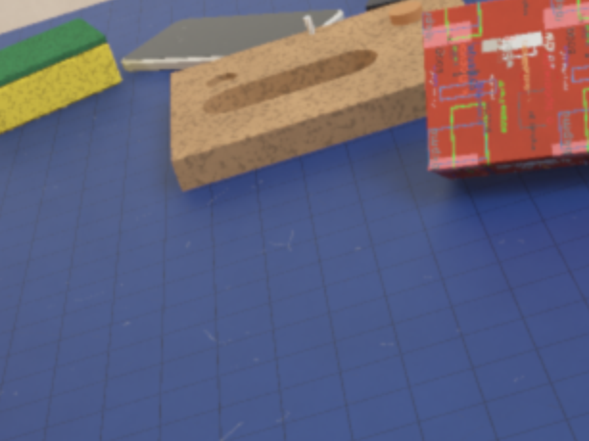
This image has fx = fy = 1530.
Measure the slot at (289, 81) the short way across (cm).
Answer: 4 centimetres
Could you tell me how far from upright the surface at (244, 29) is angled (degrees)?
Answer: 90 degrees
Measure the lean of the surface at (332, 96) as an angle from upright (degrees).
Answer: 90 degrees
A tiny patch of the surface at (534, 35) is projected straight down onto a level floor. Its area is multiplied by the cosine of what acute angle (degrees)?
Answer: 53 degrees
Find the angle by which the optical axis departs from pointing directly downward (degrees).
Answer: 66 degrees
